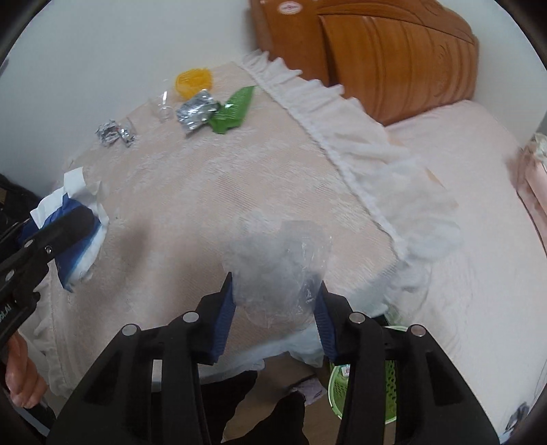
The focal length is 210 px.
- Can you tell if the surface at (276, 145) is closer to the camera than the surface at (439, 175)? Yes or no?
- yes
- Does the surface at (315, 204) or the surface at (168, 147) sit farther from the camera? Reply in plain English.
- The surface at (168, 147), I'd say.
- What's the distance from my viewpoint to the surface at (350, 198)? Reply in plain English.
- The surface at (350, 198) sits about 20.5 centimetres away.
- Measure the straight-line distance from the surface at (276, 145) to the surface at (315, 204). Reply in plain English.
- approx 10.1 centimetres
